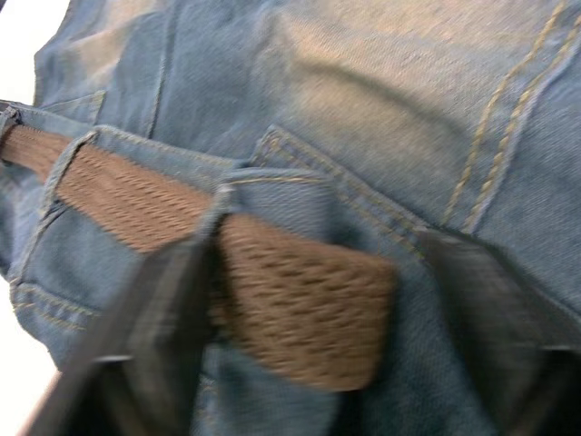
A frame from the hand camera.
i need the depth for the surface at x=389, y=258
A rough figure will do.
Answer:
10 centimetres.
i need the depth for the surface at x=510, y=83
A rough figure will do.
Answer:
9 centimetres.
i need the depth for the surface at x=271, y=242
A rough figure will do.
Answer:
8 centimetres.
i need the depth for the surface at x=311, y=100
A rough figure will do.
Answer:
13 centimetres.
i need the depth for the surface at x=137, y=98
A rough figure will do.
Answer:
18 centimetres.
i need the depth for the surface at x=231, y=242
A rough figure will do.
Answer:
9 centimetres.
